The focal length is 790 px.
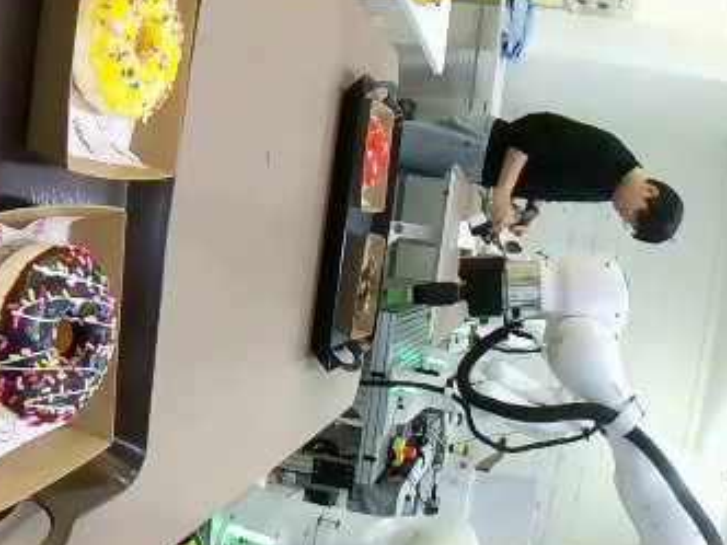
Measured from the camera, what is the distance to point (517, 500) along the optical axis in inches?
119.59

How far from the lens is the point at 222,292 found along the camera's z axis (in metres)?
0.691

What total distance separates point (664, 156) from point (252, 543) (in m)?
4.504

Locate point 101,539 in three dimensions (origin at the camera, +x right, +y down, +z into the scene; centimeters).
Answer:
(-18.8, 18.9, 52.3)

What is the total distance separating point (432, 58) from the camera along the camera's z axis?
1784mm

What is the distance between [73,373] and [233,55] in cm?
34.7

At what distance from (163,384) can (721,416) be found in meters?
5.035

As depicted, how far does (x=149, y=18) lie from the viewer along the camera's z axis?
426 mm

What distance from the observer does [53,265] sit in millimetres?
373

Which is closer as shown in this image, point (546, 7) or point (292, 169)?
point (292, 169)

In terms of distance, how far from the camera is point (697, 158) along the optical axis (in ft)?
15.943

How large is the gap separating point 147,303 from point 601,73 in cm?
472.9

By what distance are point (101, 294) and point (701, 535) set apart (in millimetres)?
922

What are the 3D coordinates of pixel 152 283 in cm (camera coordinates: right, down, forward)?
(-13.9, 0.6, 50.9)

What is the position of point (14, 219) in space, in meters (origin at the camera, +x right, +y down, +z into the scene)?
(-0.175, -0.029, 0.372)

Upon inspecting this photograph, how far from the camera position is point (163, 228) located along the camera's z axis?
1.682ft

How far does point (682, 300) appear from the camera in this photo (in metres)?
5.047

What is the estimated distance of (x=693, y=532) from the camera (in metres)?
0.998

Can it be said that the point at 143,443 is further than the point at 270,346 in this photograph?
No

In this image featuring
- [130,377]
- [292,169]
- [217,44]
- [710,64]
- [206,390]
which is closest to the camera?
[130,377]

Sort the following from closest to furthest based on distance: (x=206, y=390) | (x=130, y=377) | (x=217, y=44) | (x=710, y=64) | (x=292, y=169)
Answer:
1. (x=130, y=377)
2. (x=217, y=44)
3. (x=206, y=390)
4. (x=292, y=169)
5. (x=710, y=64)

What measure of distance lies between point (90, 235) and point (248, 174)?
11.25 inches

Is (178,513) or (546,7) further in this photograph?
(546,7)
